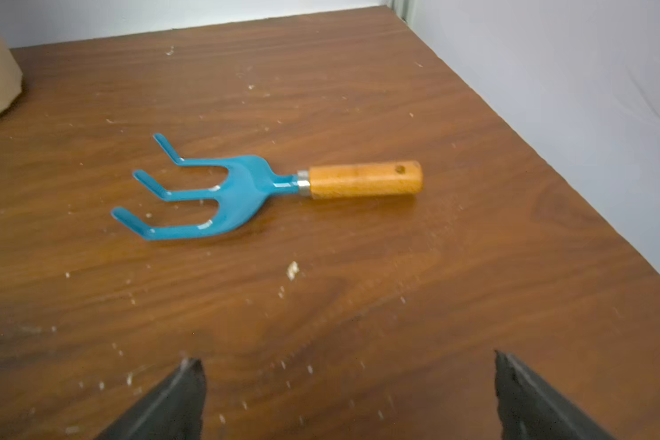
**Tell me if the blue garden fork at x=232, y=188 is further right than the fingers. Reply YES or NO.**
NO

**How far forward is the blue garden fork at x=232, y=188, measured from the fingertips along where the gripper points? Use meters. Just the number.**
0.135

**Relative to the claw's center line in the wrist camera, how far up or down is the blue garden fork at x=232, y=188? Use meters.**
up 0.002

